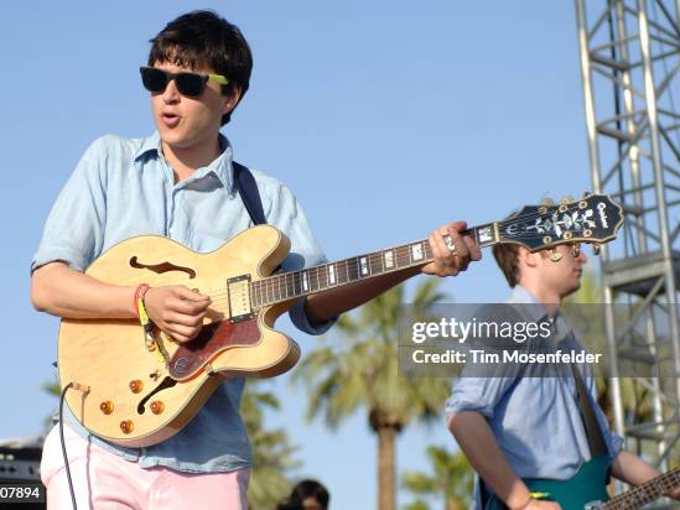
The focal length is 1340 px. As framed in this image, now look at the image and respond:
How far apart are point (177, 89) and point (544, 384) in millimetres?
2124

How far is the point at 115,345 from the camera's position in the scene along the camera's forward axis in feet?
13.1

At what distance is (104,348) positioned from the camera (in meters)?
4.00

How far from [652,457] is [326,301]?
12.4 metres

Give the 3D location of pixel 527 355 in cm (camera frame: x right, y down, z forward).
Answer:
(75, 40, 537)

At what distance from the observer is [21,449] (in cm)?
755

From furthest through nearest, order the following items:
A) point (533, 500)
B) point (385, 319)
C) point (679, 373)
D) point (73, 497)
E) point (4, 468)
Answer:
point (385, 319) → point (679, 373) → point (4, 468) → point (533, 500) → point (73, 497)

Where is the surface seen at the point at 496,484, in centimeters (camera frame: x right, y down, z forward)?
(59, 88, 511)

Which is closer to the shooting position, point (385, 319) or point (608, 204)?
point (608, 204)

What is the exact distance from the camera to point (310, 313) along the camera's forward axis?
13.5ft

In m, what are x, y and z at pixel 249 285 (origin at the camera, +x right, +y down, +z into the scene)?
(-0.27, 0.09, 3.94)

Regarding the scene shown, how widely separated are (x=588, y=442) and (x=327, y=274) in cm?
187

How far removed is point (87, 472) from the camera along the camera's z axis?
12.1ft

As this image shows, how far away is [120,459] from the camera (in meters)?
3.75

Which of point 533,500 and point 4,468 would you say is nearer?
point 533,500

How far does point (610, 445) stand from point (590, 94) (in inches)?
442

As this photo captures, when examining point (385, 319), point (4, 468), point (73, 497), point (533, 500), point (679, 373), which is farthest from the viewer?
point (385, 319)

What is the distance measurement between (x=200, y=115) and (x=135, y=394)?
2.84ft

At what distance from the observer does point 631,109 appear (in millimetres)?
16043

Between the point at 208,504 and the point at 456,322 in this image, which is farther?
the point at 456,322

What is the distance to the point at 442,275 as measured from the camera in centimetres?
385

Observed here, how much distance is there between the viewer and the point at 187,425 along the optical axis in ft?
12.5

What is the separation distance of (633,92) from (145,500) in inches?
518
